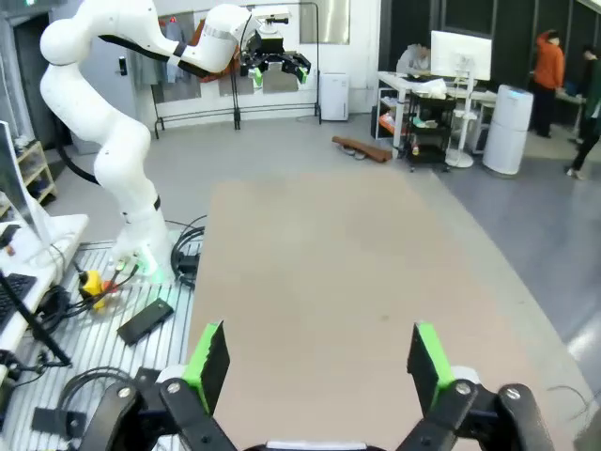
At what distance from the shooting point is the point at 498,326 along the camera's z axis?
0.56 meters

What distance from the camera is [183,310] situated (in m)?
0.81

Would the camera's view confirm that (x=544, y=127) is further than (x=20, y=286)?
Yes

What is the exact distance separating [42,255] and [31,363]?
0.39 meters

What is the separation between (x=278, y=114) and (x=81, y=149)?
265.8 cm

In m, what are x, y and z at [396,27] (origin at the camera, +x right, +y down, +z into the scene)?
(1.183, -2.575, 3.592)

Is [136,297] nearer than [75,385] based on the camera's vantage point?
No

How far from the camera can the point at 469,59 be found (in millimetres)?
2623

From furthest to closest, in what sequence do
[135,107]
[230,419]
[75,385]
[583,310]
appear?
[135,107] > [583,310] > [75,385] > [230,419]

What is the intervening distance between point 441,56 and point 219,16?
2692mm

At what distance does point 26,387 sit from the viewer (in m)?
0.57

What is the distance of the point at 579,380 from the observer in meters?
1.24

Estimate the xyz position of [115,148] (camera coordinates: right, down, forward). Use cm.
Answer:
(-41.1, -18.8, 65.7)

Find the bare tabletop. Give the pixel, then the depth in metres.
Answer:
(320, 273), 0.696 metres

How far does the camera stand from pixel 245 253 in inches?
29.62

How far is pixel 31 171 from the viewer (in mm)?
2471

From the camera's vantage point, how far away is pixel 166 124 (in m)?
4.09

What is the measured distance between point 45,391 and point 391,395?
762 mm
